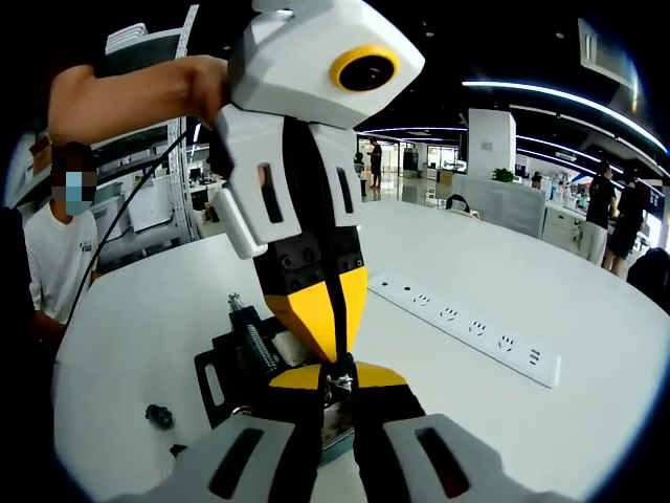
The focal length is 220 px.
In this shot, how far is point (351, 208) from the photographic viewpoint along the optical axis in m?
0.116

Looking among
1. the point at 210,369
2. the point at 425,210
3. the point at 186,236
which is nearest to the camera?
the point at 210,369

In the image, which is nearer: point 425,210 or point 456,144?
point 425,210

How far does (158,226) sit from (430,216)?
1.275 metres

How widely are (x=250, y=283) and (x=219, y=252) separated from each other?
0.186 meters

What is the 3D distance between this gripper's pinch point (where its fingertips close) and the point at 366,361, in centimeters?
7.6

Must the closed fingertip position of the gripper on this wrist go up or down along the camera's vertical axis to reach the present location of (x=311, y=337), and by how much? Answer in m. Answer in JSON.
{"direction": "up", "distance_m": 0.023}

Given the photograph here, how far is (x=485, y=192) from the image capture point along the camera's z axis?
709 millimetres

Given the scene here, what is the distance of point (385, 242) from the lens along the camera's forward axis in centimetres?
46.8

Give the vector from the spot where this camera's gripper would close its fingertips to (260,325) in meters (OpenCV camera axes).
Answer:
(-0.074, -0.004, 0.056)

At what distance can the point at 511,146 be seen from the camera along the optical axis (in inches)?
108.56

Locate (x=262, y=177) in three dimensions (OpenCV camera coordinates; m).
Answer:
(-0.032, -0.035, 0.085)

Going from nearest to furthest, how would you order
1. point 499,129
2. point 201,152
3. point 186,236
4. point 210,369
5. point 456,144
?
point 210,369, point 186,236, point 499,129, point 201,152, point 456,144

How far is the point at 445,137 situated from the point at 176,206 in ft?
18.575

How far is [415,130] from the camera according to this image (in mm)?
4710

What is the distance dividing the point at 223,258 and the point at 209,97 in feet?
1.288

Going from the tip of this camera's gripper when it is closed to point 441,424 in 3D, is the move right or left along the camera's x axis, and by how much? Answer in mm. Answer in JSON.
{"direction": "right", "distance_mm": 27}

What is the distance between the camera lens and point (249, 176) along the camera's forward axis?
0.078 metres

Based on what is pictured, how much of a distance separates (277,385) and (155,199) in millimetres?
1244

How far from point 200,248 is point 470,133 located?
4757 millimetres

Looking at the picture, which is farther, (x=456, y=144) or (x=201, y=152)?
(x=456, y=144)

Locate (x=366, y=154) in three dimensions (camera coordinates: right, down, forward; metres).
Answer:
(0.685, -2.563, 4.942)

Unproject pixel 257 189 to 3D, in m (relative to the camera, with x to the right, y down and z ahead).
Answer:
(-0.033, -0.028, 0.081)

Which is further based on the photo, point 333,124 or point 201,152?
point 201,152

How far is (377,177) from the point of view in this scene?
4.930 m

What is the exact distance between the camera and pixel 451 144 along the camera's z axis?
14.598 ft

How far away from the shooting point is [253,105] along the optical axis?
6.8 cm
